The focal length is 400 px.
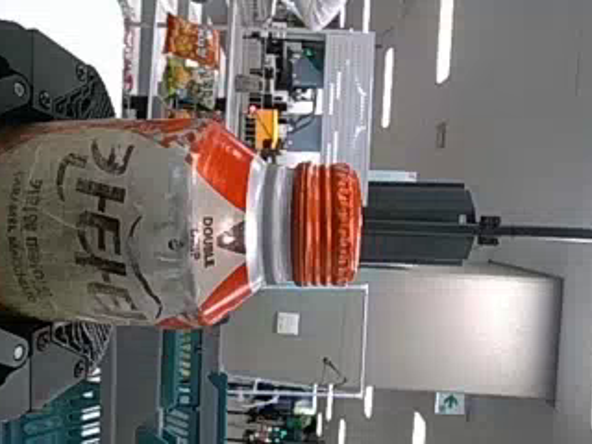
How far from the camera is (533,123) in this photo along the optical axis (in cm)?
275.6

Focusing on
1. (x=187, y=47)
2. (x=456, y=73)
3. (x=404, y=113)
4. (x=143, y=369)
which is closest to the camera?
(x=143, y=369)

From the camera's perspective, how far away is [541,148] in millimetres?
2662

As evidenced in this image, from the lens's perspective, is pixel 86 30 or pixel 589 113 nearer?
pixel 86 30

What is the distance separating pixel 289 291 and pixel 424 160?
2905 mm

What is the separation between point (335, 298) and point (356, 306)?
12.5cm

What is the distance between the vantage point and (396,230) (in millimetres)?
1589

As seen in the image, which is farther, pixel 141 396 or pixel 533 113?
pixel 533 113

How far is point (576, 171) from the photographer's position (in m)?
2.33

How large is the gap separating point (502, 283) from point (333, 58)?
5.325ft

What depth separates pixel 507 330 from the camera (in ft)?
7.79

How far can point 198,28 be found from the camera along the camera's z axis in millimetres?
1528

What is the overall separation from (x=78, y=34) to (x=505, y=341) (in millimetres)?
2541

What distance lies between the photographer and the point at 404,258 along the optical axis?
169.2cm

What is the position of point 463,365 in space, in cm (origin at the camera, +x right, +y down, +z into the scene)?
(95.7, 82.6, 237.6)

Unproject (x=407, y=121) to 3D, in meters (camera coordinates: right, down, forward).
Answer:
(1.431, -1.302, 5.281)

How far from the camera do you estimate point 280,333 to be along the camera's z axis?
235.5 centimetres

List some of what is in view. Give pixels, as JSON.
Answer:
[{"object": "orange-capped bottle", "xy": [224, 230]}]
